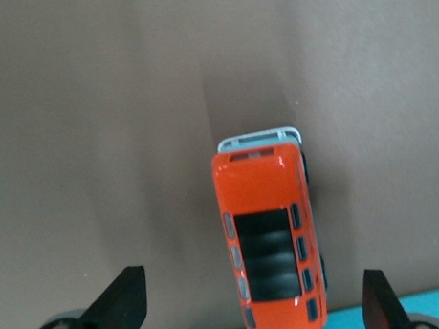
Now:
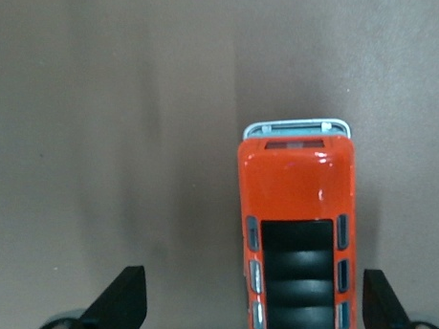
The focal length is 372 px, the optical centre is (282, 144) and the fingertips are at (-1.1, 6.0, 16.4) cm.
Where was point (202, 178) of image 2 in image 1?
[191, 187]
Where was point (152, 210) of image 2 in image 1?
[156, 218]
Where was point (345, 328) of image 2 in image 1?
[310, 288]
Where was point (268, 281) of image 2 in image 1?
[246, 260]
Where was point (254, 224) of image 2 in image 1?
[229, 218]
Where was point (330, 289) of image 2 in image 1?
[293, 260]
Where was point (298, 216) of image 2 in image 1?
[260, 208]
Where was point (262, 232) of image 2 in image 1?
[235, 224]
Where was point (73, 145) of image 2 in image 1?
[85, 175]
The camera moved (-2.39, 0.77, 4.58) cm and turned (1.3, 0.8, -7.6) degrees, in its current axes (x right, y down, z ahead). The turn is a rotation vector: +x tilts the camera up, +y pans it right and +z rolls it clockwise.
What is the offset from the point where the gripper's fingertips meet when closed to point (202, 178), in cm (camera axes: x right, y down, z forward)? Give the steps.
In image 1: (191, 187)
Lens distortion: small
Without the rotation = (191, 187) rotated by (-1.3, -0.8, 7.6) degrees = (180, 183)
Shift in x = 180 - 202 = -22 px
Pixels from centre = 180 - 282 = -102 px
Depth = (focal length * move right - pixels from centre * move ahead) / shift = (372 * (-2.39) - (-102) * 4.58) / (-22) = (-889.08 - (-467.16)) / (-22) = -421.92 / (-22) = 19.2 cm
Right of the camera = (x - centre x) * depth / focal length = (202 - 282) * 19.2 / 372 = -4.1 cm
Down from the camera = (y - centre y) * depth / focal length = (178 - 144) * 19.2 / 372 = 1.8 cm
From the fingertips = (right, down, depth) - fingertips = (-4.1, 1.8, 19.2) - (-1.1, 6.0, 16.4) = (-3.0, -4.2, 2.8) cm
Between the fingers? no
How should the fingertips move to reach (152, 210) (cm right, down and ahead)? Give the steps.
In image 1: (156, 218)
Lens distortion: small
Without the rotation = (156, 218) rotated by (-1.3, -0.8, 7.6) degrees = (140, 209)
Shift in x = 140 - 152 = -12 px
Pixels from centre = 140 - 282 = -142 px
Depth = (focal length * move right - pixels from centre * move ahead) / shift = (372 * (-2.39) - (-142) * 4.58) / (-12) = (-889.08 - (-650.36)) / (-12) = -238.72 / (-12) = 19.9 cm
Right of the camera = (x - centre x) * depth / focal length = (152 - 282) * 19.9 / 372 = -7.0 cm
Down from the camera = (y - centre y) * depth / focal length = (210 - 144) * 19.9 / 372 = 3.5 cm
From the fingertips = (right, down, depth) - fingertips = (-7.0, 3.5, 19.9) - (-1.1, 6.0, 16.4) = (-5.9, -2.5, 3.5) cm
Between the fingers? no
